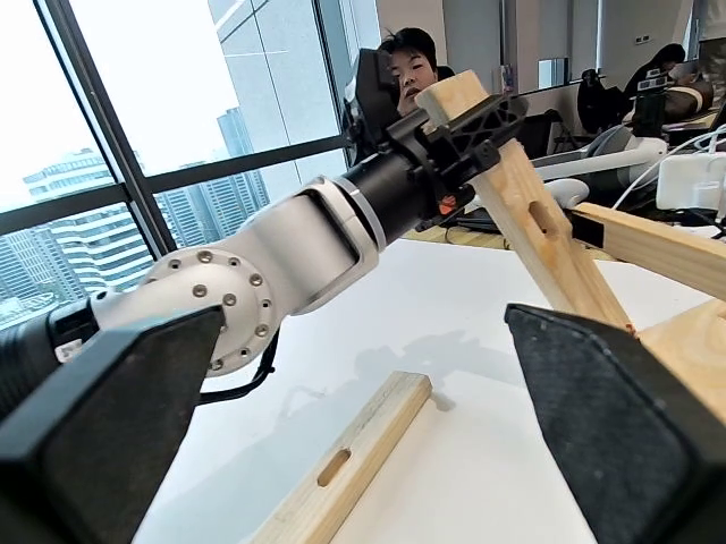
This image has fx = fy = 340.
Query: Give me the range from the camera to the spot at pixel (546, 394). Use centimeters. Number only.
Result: 8.0
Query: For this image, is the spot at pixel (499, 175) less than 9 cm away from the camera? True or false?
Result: false
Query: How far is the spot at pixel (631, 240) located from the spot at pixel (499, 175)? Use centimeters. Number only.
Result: 7.9
